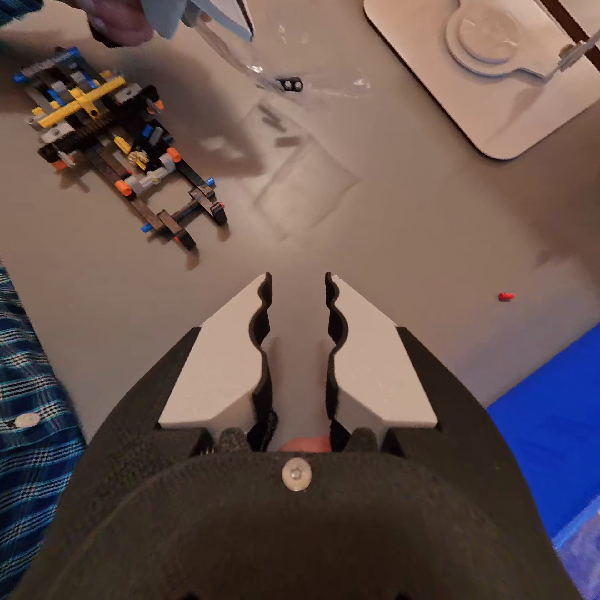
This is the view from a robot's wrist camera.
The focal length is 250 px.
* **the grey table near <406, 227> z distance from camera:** 22.4 cm
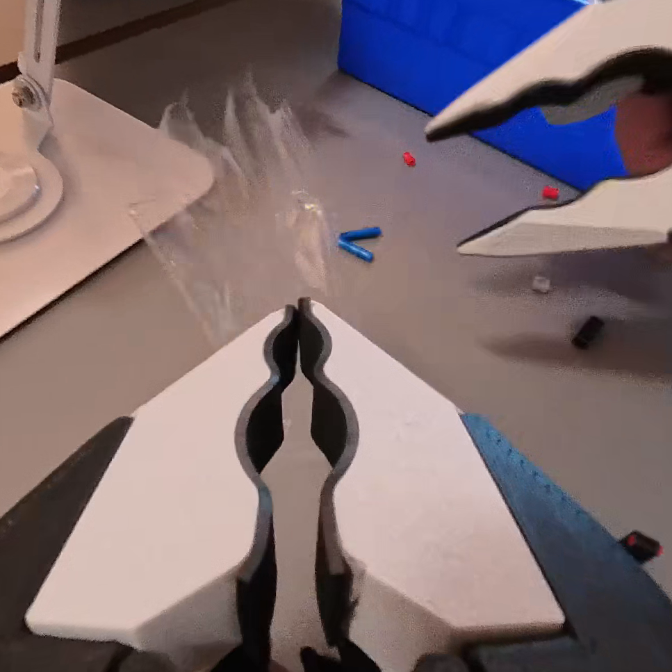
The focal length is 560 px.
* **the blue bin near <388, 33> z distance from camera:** 40.7 cm
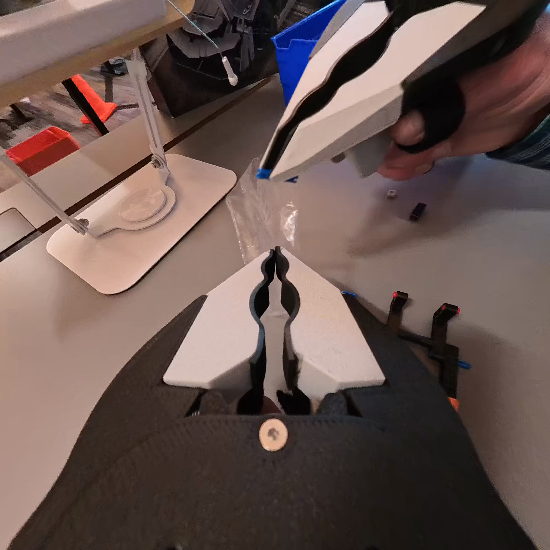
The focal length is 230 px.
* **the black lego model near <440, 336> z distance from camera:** 17.4 cm
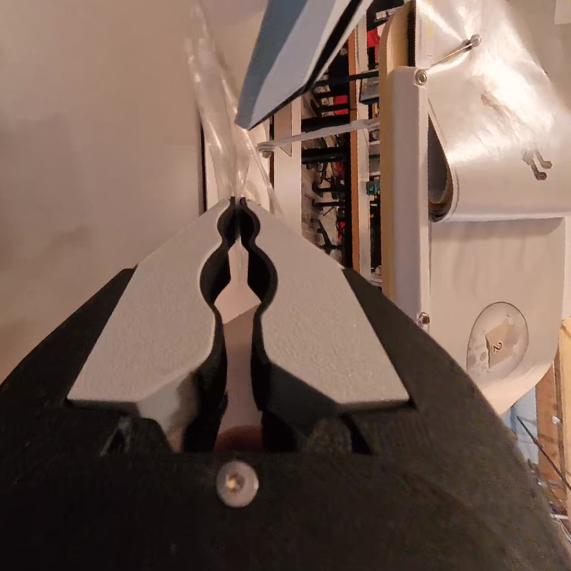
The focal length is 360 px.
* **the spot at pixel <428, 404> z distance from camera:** 7.1 cm
